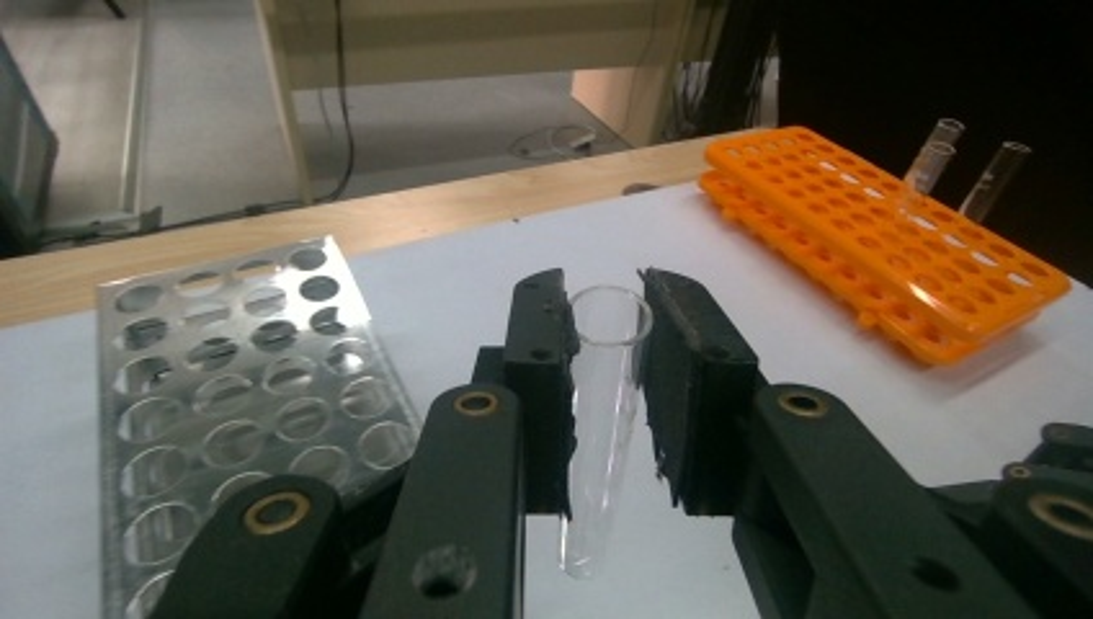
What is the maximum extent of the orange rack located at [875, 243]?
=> 239 millimetres.
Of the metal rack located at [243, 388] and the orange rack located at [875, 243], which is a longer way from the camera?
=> The orange rack.
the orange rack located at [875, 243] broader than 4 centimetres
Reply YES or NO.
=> YES.
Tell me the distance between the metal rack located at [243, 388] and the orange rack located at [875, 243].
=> 387 millimetres.
